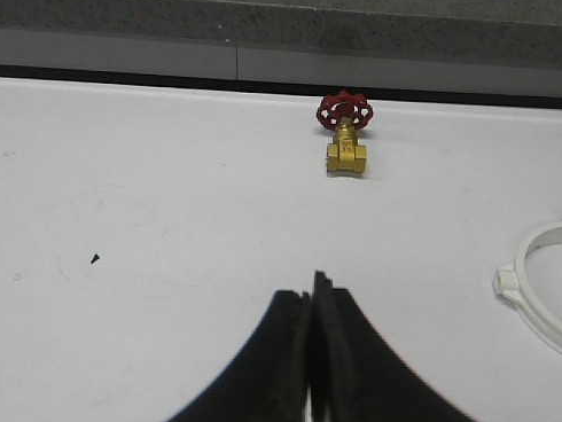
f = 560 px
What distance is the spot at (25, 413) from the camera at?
Roughly 337 millimeters
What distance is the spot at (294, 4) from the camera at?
Roughly 511 millimeters
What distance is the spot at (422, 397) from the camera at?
Roughly 78 millimeters
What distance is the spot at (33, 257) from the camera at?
Roughly 417 millimeters
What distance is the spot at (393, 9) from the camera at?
Roughly 512 millimeters
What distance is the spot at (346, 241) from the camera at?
Roughly 438 millimeters
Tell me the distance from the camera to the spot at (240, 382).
Roughly 84 millimeters
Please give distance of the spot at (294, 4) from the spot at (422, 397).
Roughly 483 millimeters
